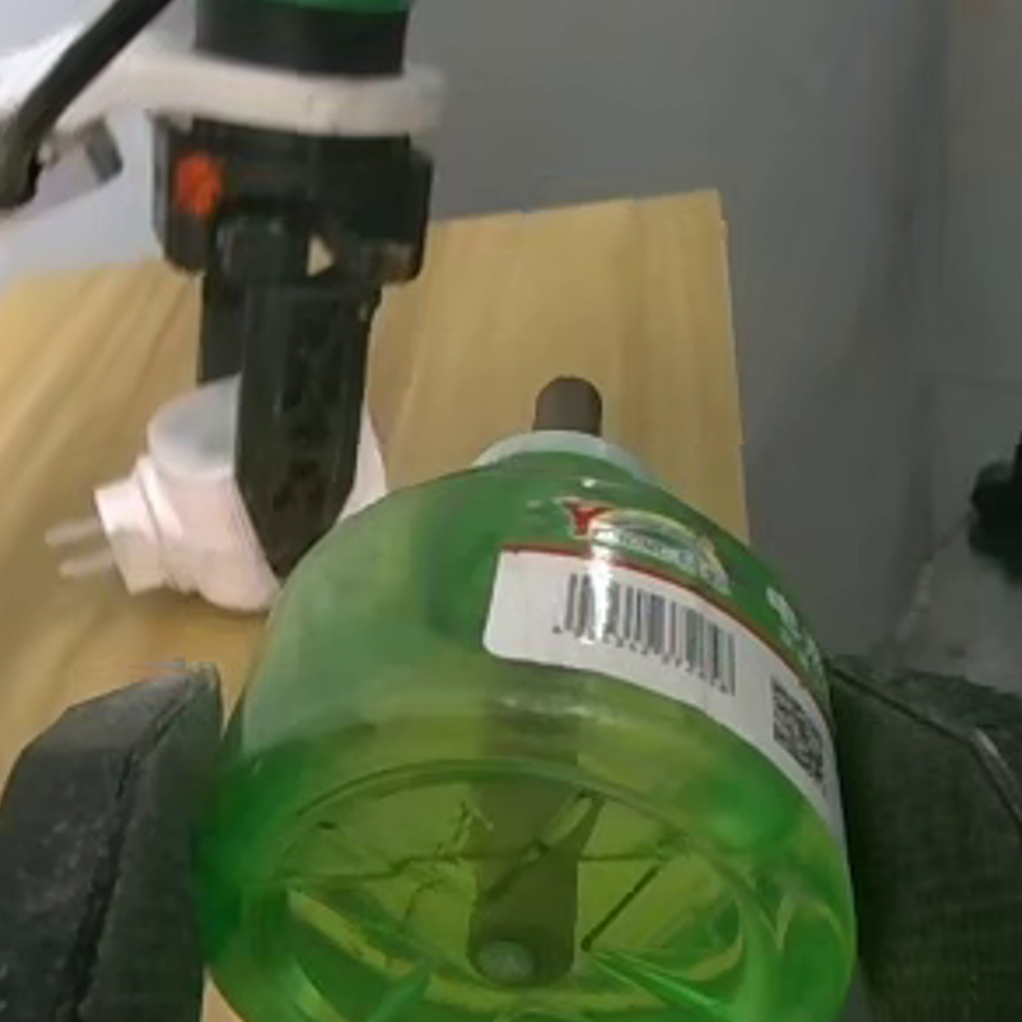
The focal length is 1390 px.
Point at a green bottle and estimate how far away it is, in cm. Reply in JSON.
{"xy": [523, 789], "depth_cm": 8.2}
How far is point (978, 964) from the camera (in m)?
0.073
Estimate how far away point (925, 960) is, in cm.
8.2
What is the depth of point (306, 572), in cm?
10.2
